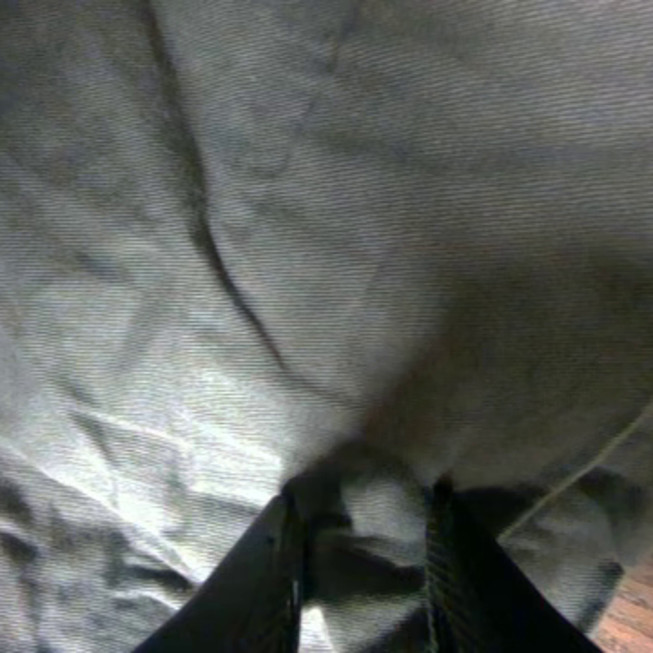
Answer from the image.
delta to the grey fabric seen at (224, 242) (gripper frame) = 0.02 meters to the left; 0.04 meters up; 0.02 meters forward
